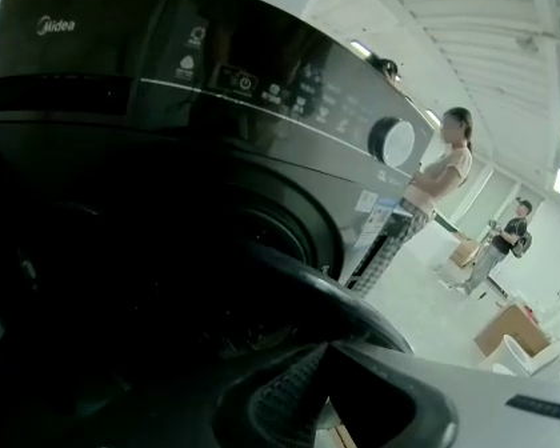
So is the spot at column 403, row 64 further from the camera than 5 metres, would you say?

No

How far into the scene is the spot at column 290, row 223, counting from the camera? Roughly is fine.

0.28 metres

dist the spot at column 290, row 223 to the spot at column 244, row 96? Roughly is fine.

0.16 metres

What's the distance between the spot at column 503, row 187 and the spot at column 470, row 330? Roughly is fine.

4.61 metres

